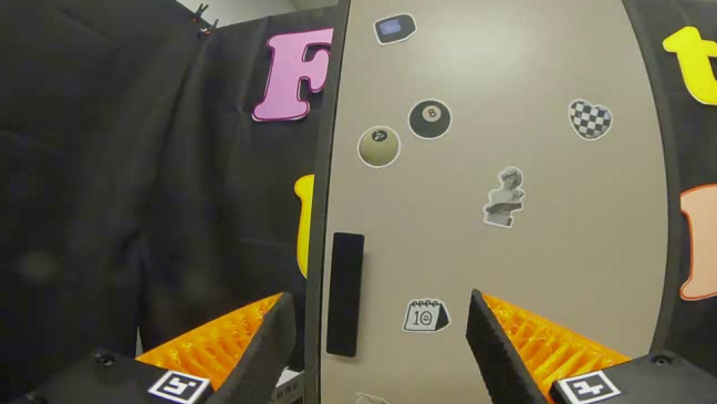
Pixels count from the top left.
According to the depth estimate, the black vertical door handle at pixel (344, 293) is 34.4 centimeters from the camera.
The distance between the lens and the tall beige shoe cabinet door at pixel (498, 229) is 31.7 centimeters.
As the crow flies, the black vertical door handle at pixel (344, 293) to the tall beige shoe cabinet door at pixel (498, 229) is 16.1 centimeters.
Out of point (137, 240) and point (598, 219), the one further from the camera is point (137, 240).
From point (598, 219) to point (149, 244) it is 101.5 centimeters.
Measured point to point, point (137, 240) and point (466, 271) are 90.8 centimeters apart.
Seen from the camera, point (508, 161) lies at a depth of 32.1 centimeters.
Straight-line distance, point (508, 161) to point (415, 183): 9.3 centimeters.
